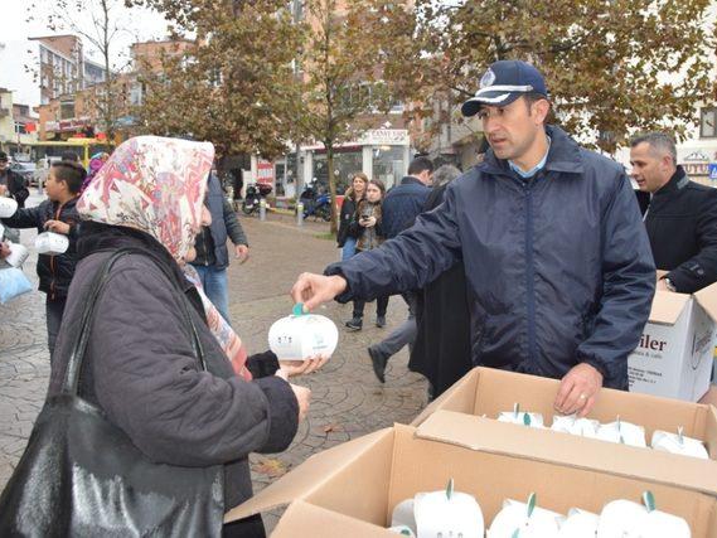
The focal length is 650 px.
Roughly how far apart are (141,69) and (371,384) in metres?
21.0

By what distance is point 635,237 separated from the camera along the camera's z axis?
251 cm

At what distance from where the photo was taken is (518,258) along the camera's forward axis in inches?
99.9

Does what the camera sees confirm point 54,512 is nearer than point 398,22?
Yes

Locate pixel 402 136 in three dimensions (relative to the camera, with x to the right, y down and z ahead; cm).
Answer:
(223, -670, 3308)

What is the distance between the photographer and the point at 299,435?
15.8ft

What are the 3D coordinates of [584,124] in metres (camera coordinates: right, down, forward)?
(4.22, -2.71, 12.23)

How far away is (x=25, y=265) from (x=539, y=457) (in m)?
12.9

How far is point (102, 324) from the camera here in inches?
60.3

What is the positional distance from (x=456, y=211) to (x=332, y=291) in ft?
2.39

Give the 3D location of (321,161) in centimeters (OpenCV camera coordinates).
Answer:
(-209, -613, 3736)

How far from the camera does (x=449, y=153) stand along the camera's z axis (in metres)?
33.1

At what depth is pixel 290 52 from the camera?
884 inches

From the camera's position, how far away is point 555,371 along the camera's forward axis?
2.52 meters

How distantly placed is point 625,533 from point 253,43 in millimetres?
22933

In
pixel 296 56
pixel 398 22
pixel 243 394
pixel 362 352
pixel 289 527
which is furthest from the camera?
pixel 296 56

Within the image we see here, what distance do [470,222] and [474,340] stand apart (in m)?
0.50

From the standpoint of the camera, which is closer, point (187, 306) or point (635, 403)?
point (187, 306)

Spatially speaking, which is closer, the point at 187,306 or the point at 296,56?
the point at 187,306

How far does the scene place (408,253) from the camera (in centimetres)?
280

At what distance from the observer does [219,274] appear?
20.6 ft

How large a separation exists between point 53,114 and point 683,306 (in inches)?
3195

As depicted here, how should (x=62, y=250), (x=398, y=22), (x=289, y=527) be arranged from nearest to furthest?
(x=289, y=527), (x=62, y=250), (x=398, y=22)
